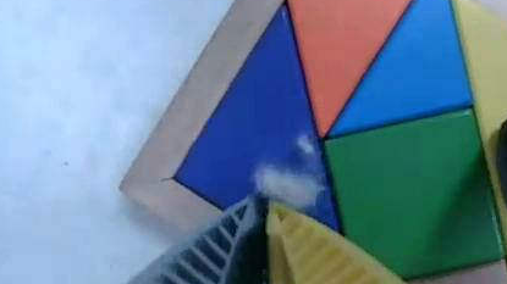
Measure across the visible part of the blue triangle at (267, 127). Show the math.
True size ≈ 3.1 cm
Opposite edges: (192, 145), (311, 117)
Size in pixels = √((311 - 192)² + (145 - 117)²) = 122 px
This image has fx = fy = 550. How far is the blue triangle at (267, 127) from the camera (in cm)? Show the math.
Depth = focal length · true size / size in pixels = 550 · 3.1 / 122 = 14.0 cm
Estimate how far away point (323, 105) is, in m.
0.14
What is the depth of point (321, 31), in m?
0.14
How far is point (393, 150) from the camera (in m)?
0.14
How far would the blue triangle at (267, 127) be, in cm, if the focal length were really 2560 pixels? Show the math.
Depth = focal length · true size / size in pixels = 2560 · 3.1 / 122 = 65.0 cm
